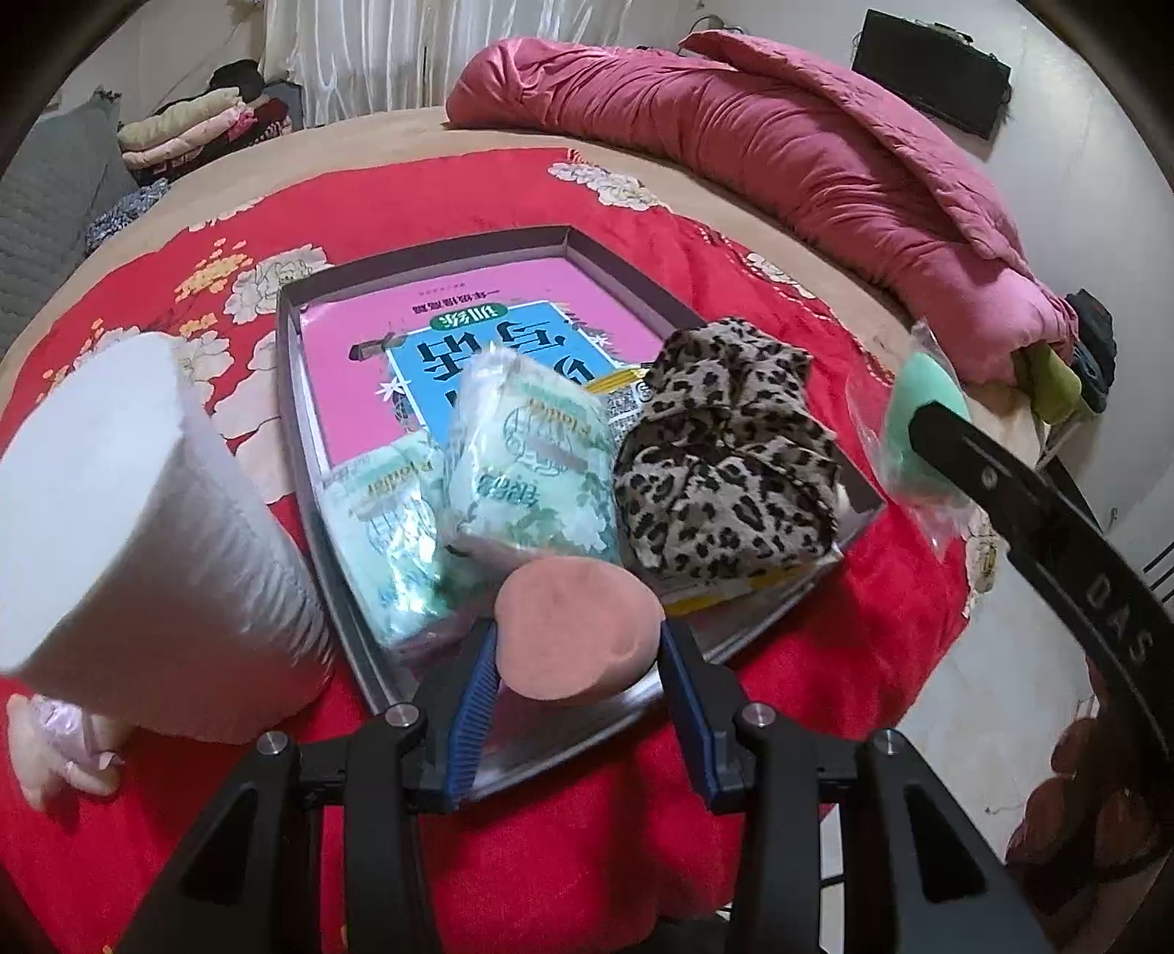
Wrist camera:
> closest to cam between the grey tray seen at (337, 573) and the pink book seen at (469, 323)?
The grey tray.
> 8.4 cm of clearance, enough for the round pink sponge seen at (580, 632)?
Yes.
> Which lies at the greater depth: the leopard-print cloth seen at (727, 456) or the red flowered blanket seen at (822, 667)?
The red flowered blanket.
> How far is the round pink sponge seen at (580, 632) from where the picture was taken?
10.7 cm.
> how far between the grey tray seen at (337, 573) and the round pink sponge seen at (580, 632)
9.0 cm.
